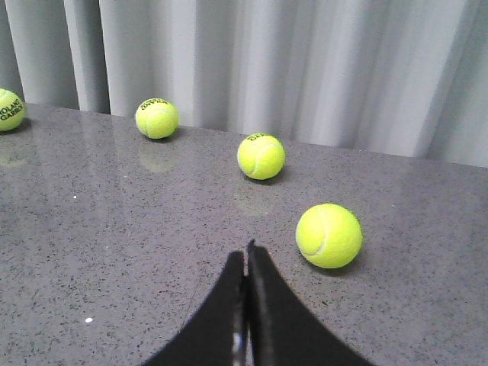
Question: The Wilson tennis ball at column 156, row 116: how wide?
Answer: 6.8 cm

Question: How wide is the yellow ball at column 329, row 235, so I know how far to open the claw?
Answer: 6.6 cm

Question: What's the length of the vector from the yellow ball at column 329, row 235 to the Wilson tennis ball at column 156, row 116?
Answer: 35.4 cm

